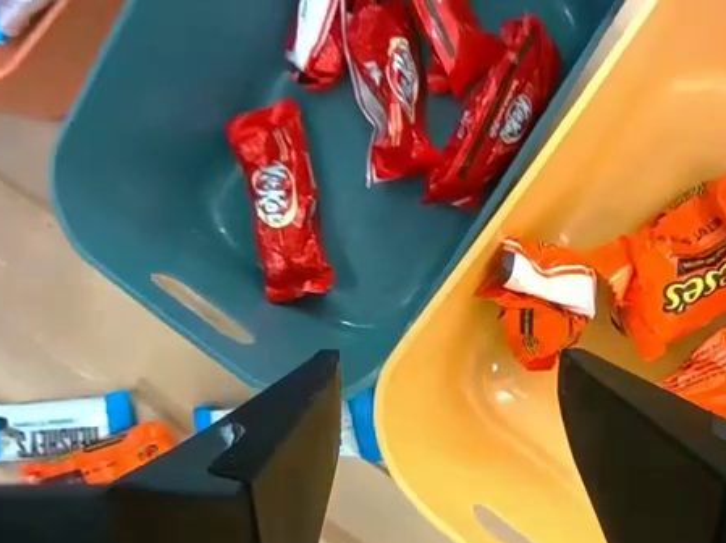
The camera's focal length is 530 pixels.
Of the two upright gridlines in a rule-of-thirds overlay, which one, left or right, is more distant from the teal bin seen at (144, 180)? Format: JSON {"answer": "right"}
For a person standing where the camera is and facing the same way, which hand, left or right, is nearer to the teal bin seen at (144, 180)? Format: JSON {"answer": "left"}
